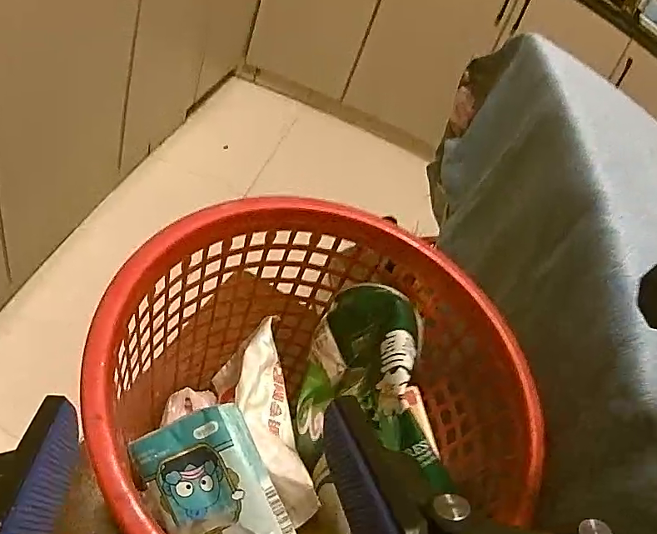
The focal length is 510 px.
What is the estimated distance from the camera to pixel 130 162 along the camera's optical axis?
1.111 m

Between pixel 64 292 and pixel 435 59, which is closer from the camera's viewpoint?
pixel 64 292

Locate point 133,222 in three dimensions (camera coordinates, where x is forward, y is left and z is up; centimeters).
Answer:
(107.7, 43.0, 10.0)

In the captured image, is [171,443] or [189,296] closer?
[171,443]

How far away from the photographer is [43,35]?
57.4 centimetres

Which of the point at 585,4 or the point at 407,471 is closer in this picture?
the point at 407,471

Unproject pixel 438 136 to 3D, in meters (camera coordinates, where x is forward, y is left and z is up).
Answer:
(1.642, -0.378, 0.425)

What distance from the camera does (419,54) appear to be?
1.476 m

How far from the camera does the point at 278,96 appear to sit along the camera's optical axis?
5.464 feet

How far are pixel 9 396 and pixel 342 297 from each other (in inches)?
28.60

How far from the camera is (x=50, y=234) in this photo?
0.874 meters

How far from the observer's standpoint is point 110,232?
1.035 meters

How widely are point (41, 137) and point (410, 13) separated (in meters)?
1.138

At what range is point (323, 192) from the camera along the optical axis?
4.594 ft

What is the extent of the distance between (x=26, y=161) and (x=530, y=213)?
2.314 feet

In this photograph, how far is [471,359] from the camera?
0.880 feet

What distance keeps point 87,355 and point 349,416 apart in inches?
4.20

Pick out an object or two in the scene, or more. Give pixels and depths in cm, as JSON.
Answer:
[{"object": "teal packet", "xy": [206, 486], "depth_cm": 20.8}, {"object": "table", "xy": [614, 252], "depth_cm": 24.1}, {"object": "red lattice-patterned basket", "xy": [498, 386], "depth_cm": 25.0}, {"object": "white pouch", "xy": [265, 377], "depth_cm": 26.5}, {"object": "green-and-white can", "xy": [360, 340], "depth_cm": 24.6}]
